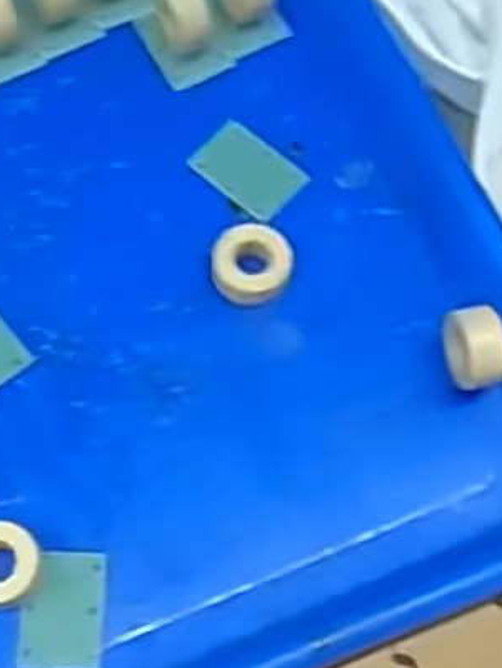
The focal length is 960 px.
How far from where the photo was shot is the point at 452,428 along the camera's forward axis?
0.35 m

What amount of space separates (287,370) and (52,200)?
11.2 centimetres

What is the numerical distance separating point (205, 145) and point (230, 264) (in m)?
0.06

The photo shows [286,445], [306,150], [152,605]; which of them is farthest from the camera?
[306,150]

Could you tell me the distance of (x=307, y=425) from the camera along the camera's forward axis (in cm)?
34.8

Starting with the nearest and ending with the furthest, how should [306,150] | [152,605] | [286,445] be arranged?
[152,605]
[286,445]
[306,150]

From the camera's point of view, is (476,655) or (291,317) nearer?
(476,655)

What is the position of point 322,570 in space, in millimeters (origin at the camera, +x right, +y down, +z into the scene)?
(25, 80, 323)

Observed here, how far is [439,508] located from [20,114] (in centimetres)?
22.3

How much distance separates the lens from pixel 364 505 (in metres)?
0.34

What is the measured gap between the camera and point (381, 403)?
0.35 metres

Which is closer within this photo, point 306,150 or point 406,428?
point 406,428

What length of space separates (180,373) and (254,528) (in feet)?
0.20

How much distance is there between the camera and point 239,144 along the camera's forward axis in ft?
1.27

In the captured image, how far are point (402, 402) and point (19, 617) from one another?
15.5 centimetres

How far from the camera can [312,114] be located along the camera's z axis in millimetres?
398

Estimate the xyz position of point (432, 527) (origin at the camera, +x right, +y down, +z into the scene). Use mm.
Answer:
(63, 67, 333)

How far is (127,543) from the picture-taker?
32.0 centimetres

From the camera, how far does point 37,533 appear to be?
0.32 metres

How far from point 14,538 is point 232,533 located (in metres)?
0.07

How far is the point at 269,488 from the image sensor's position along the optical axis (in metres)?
0.34

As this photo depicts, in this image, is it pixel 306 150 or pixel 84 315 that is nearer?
pixel 84 315

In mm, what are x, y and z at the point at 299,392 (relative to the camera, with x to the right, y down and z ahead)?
(17, 21, 353)
